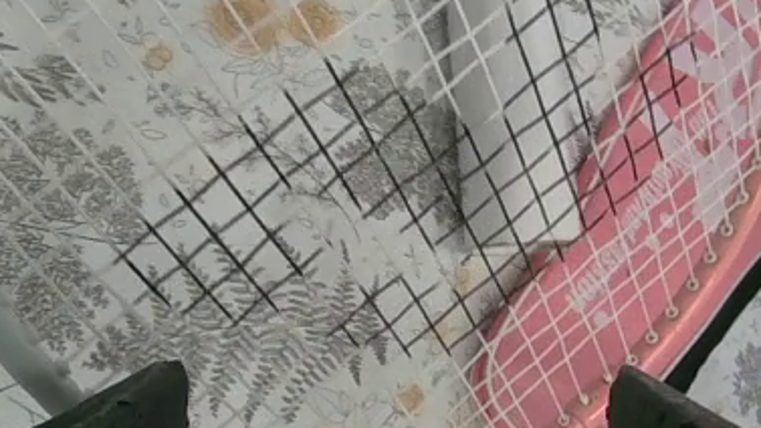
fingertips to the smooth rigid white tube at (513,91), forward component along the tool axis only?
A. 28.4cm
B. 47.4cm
A
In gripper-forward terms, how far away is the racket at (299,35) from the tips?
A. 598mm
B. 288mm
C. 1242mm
B
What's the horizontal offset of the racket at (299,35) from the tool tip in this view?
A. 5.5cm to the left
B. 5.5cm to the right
A
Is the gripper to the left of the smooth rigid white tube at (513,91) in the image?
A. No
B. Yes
B
